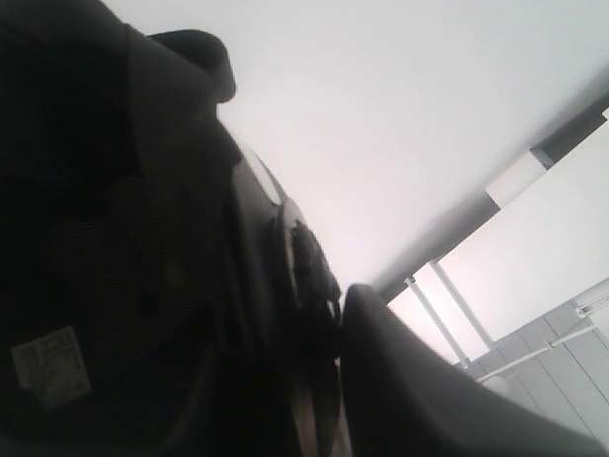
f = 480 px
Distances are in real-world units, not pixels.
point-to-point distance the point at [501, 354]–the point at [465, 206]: 2.5 ft
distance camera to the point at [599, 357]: 6.8 ft
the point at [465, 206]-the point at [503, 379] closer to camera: The point at [465, 206]
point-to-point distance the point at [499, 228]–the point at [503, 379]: 2.7 ft
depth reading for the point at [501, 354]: 7.5 ft
